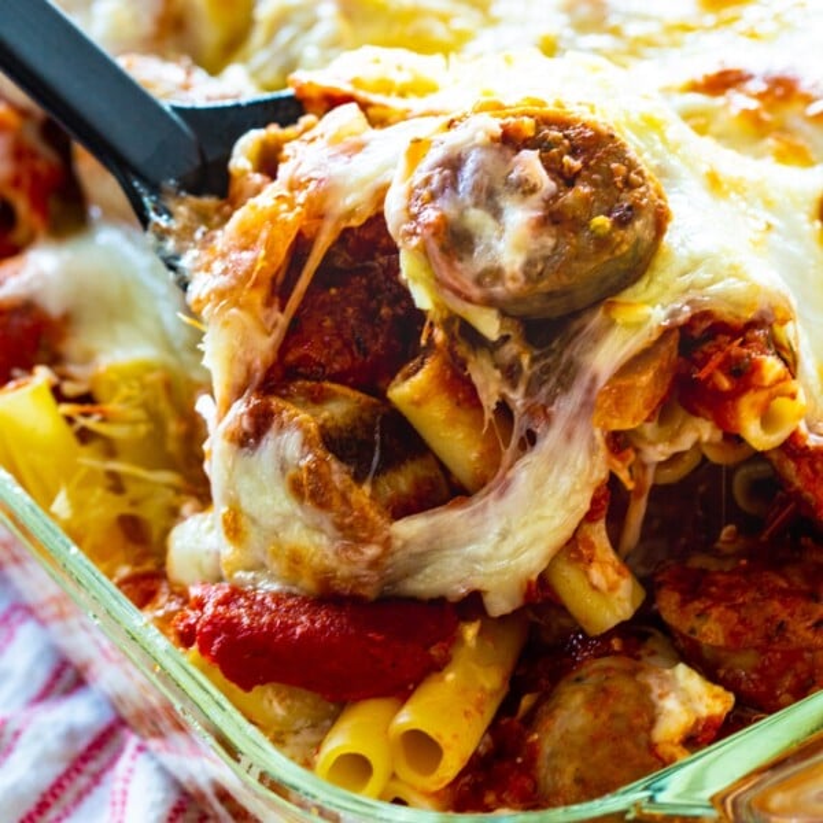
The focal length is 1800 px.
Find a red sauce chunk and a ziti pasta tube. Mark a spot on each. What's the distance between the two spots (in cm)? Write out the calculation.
Red sauce chunk: at (318, 641), depth ≈ 26.1 cm
Ziti pasta tube: at (456, 704), depth ≈ 25.9 cm
Offset in the image plane ≈ 2.2 cm
Depth offset = 26.1 - 25.9 = 0.2 cm
Total distance = sqrt(offset in the image plane^2 + depth offset^2) = sqrt(2.2^2 + 0.2^2) = 2.2 cm
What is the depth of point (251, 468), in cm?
26.7
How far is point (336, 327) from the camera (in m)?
0.276
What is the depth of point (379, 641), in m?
0.261
